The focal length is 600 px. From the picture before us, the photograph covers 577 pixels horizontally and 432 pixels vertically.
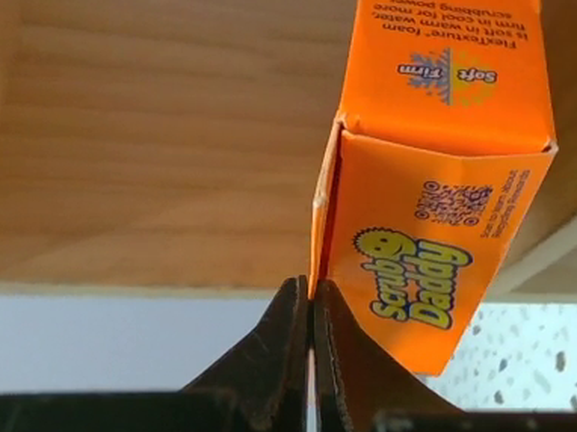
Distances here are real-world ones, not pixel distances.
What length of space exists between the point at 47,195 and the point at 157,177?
1.69 inches

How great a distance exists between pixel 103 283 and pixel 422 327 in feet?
0.416

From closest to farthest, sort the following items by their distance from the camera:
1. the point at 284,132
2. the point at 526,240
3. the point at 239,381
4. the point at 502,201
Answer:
the point at 239,381
the point at 502,201
the point at 526,240
the point at 284,132

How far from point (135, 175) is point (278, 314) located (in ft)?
0.484

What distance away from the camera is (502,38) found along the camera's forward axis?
119 millimetres

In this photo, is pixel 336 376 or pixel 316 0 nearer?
pixel 336 376

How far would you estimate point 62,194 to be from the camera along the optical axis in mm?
239

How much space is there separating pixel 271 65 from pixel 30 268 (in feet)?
0.456

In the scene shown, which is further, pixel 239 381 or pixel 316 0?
pixel 316 0

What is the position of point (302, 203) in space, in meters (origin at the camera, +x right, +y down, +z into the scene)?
(0.006, -0.005, 0.252)

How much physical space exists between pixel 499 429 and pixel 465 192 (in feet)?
0.286

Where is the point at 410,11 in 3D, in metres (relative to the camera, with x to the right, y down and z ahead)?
(0.026, -0.043, 0.125)

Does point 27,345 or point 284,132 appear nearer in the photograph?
point 284,132

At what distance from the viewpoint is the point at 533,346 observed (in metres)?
0.579

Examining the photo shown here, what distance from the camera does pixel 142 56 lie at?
0.901ft

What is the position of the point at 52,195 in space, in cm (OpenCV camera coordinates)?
(-9.3, -0.8, 23.8)

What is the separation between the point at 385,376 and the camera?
8.6 centimetres

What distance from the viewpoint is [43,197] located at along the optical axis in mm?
237

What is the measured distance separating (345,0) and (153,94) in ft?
0.377

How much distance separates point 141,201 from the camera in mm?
242

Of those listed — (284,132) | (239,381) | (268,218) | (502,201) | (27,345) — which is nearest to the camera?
(239,381)

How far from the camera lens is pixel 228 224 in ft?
0.798

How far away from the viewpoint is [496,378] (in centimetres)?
65.1
